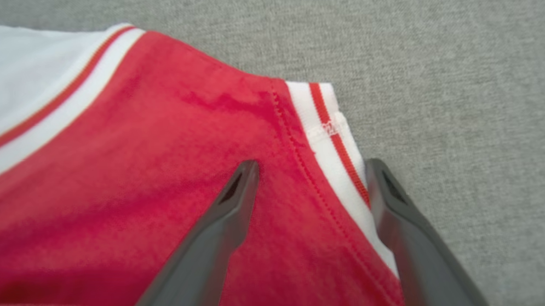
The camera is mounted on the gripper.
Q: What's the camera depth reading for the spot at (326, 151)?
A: About 9.3 cm
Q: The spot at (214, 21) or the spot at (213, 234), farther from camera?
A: The spot at (214, 21)
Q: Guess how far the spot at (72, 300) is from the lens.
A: About 9.9 cm
